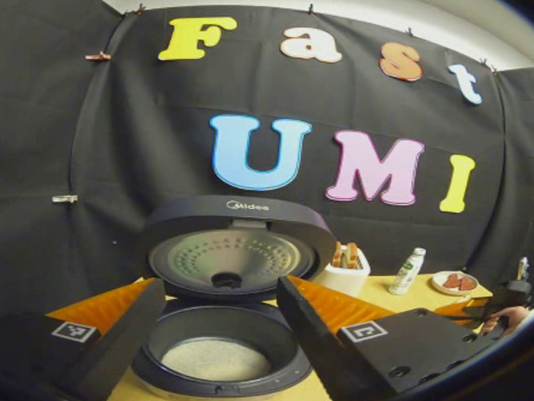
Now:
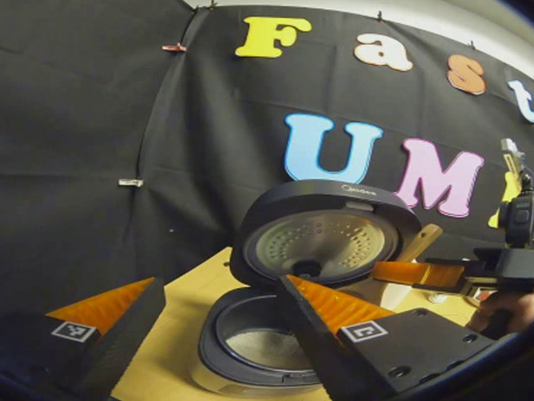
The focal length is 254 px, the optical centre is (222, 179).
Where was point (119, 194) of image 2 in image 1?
[55, 211]
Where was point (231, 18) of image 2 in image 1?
[157, 22]
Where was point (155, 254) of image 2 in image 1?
[104, 267]
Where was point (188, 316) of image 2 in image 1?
hidden
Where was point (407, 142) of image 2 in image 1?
[339, 134]
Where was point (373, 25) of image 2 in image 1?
[303, 18]
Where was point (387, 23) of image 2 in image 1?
[317, 15]
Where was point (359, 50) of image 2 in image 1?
[285, 45]
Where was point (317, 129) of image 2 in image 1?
[243, 129]
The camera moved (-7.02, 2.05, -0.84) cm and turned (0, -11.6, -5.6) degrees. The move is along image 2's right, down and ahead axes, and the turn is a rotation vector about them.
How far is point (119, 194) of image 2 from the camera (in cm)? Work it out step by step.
In image 1: (55, 211)
Lens distortion: too large to triangulate
Estimated depth ≈ 100.6 cm
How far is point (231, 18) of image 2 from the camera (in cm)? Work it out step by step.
In image 1: (157, 22)
Lens distortion: too large to triangulate
Estimated depth ≈ 90.6 cm
